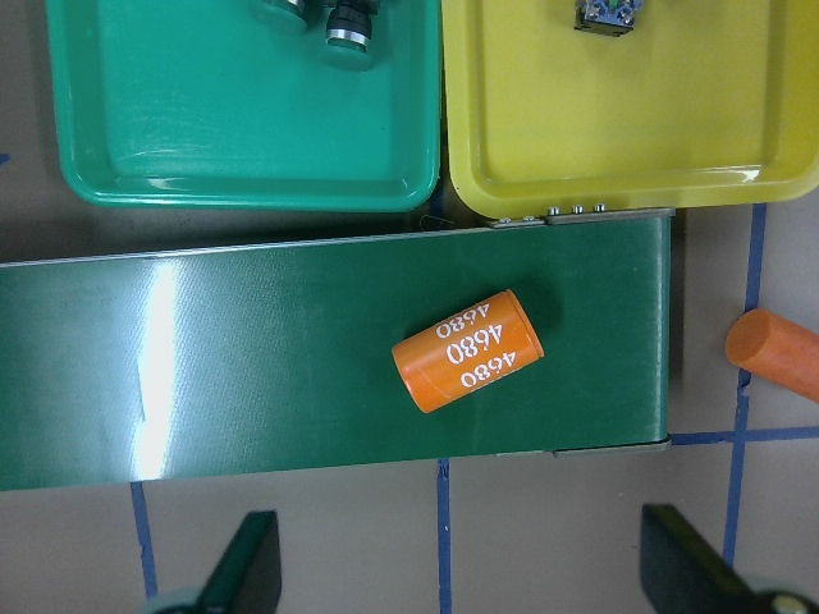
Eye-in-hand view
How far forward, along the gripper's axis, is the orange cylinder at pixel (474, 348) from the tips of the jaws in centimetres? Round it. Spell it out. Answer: Nineteen centimetres.
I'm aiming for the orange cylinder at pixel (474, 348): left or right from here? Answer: Right.
